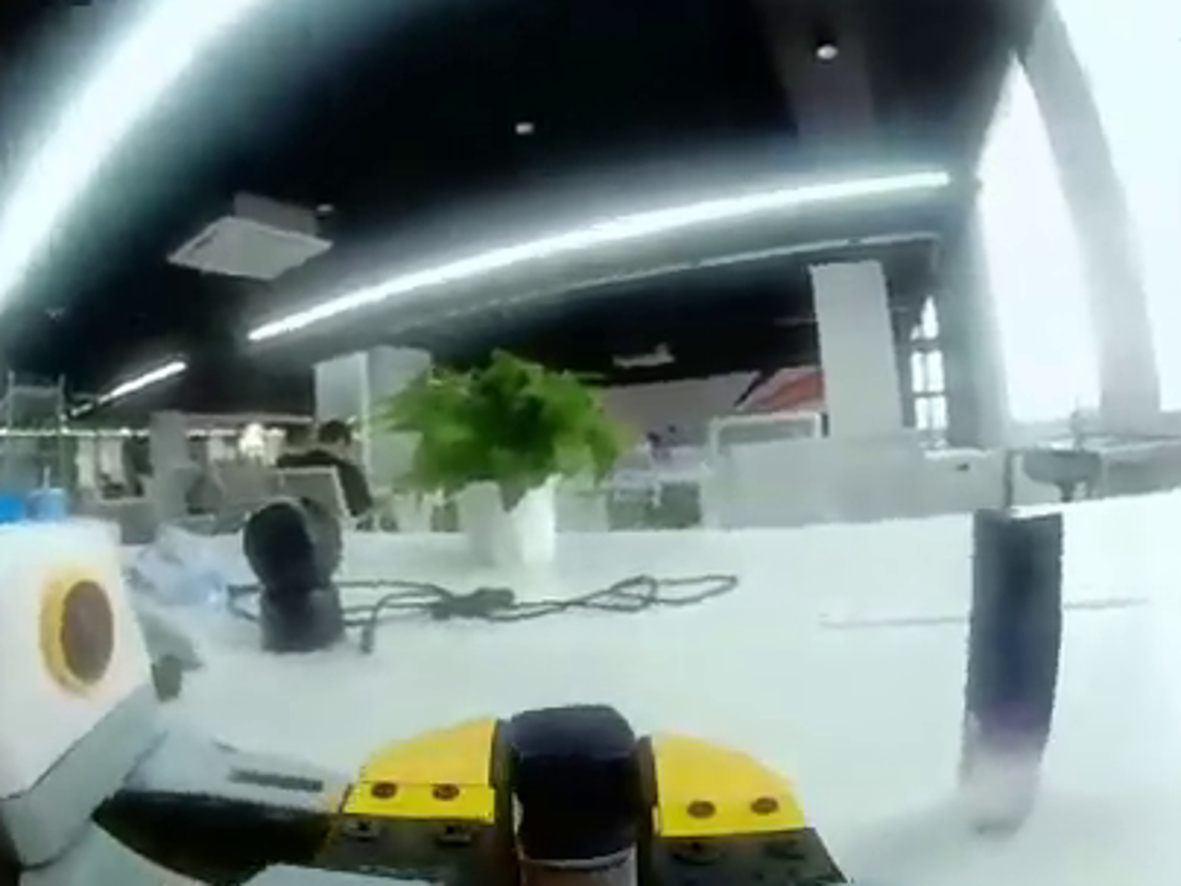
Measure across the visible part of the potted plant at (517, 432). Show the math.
Real size ~ 24.0 cm
Edges: (451, 496), (574, 378)
Size in the image = sqrt((574 - 451)**2 + (496 - 378)**2) = 170 px
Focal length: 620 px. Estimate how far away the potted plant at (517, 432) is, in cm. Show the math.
Depth = focal length * real size / size in the image = 620 * 24.0 / 170 = 87.5 cm
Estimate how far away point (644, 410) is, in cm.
486.0
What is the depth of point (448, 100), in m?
2.588
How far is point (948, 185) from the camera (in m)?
3.462
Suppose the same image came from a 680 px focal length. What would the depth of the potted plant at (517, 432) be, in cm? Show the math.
Depth = focal length * real size / size in the image = 680 * 24.0 / 170 = 96.0 cm
